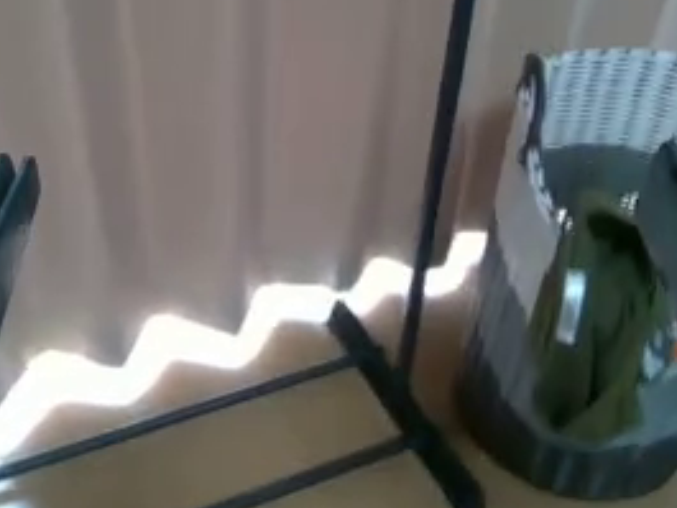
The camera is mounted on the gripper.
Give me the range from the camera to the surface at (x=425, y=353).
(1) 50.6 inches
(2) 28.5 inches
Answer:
(1)
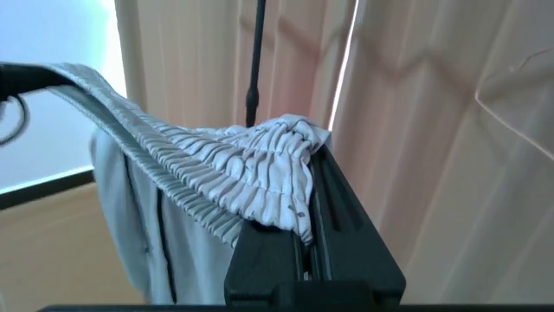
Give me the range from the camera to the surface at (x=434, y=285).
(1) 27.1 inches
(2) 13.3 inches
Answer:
(1)
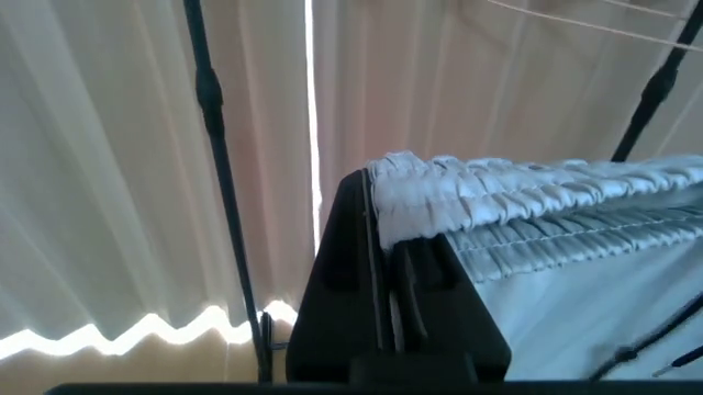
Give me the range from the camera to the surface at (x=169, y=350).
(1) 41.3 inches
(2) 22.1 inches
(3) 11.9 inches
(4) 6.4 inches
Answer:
(1)
